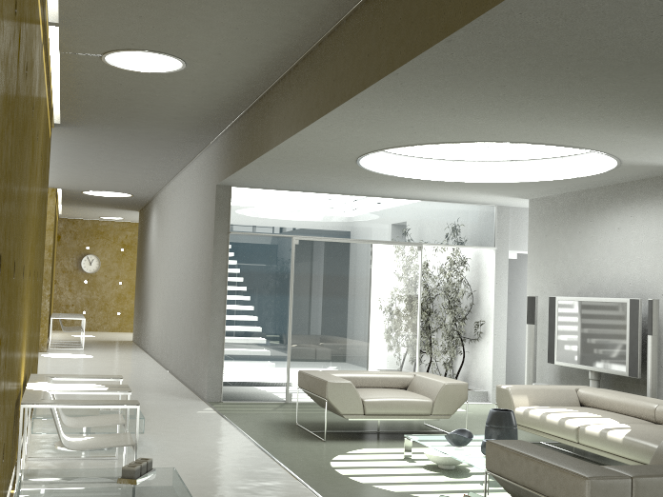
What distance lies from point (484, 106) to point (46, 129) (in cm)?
438

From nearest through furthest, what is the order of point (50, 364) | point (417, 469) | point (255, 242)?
point (417, 469), point (255, 242), point (50, 364)

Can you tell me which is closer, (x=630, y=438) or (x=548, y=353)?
(x=630, y=438)

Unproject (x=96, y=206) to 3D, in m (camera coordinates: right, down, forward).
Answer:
(-5.74, -1.04, 20.38)

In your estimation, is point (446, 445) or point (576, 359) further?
point (576, 359)

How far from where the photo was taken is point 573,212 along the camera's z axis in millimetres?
9970

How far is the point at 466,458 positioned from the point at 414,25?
11.0 feet

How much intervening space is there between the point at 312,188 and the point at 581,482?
681 centimetres

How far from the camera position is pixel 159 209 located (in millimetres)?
16758

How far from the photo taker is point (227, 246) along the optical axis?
34.6ft

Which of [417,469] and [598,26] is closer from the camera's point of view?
[598,26]

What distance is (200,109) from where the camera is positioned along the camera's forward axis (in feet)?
29.4

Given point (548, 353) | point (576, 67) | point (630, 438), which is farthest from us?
point (548, 353)

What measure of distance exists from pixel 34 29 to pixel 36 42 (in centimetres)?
34

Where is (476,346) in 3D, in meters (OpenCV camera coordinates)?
(2.05, 1.38, 12.06)

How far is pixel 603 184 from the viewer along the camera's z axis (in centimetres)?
932

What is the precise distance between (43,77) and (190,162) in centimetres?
618

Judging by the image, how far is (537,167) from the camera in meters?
9.20

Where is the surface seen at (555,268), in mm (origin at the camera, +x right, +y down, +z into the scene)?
(2681, 233, 10270)

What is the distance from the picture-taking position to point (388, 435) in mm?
8520

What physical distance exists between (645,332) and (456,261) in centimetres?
373

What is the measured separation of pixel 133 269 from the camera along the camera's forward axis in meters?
24.9

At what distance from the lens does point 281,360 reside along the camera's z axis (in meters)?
10.7
